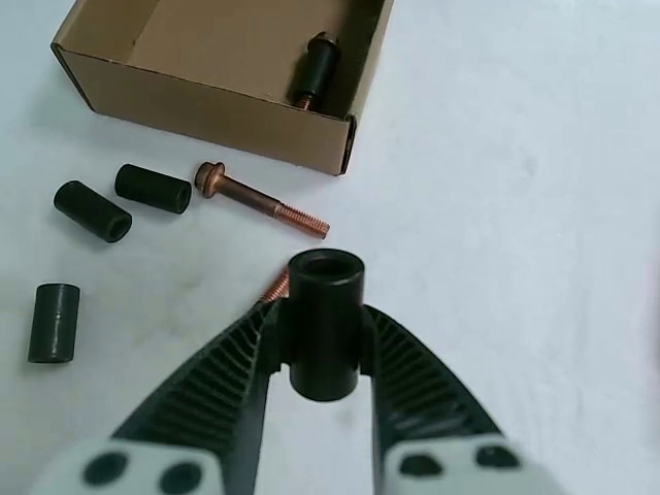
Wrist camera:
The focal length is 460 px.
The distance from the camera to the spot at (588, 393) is 232 millimetres.
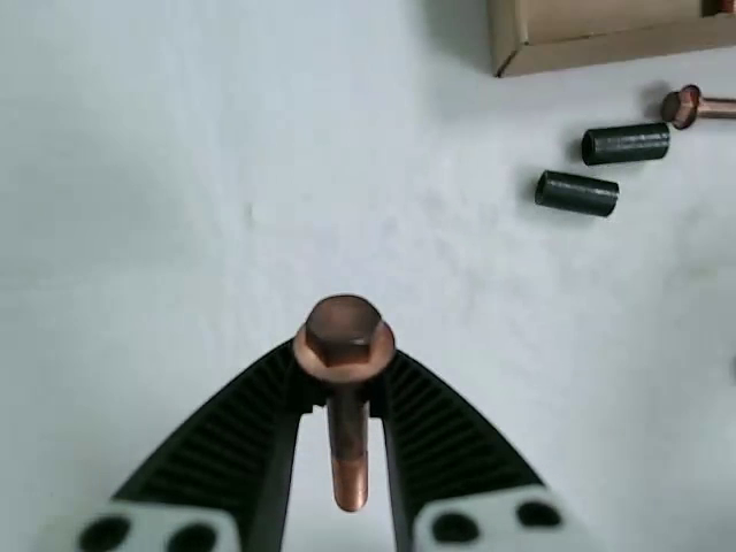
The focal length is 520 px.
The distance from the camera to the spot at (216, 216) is 272 millimetres.
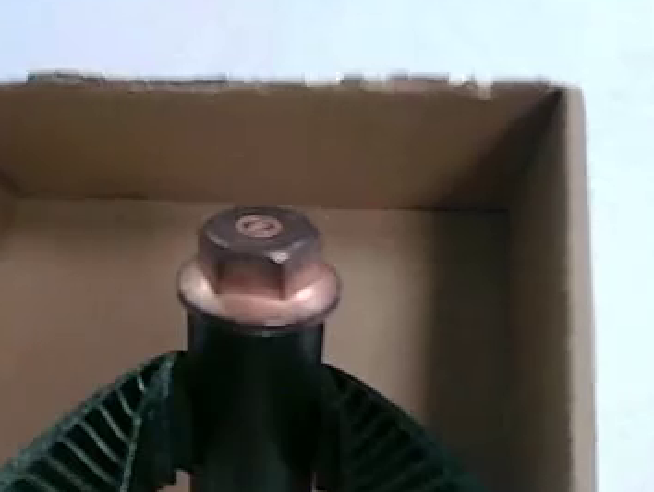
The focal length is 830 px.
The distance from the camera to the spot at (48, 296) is 223 millimetres.
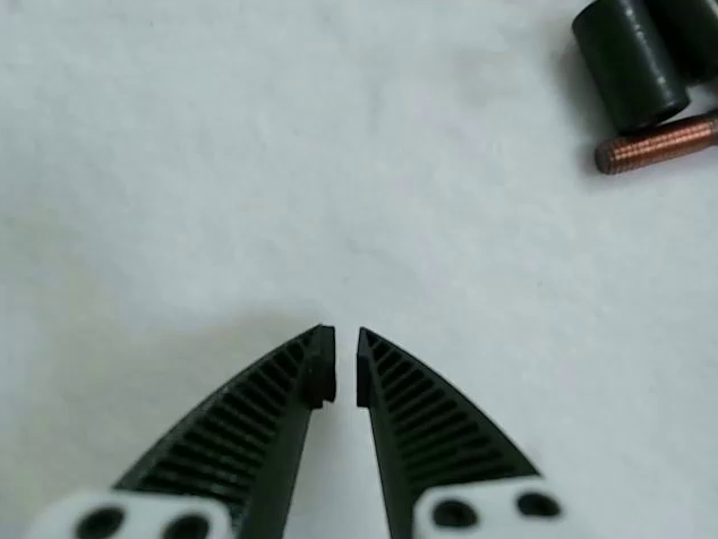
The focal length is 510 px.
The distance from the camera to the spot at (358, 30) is 153 millimetres.
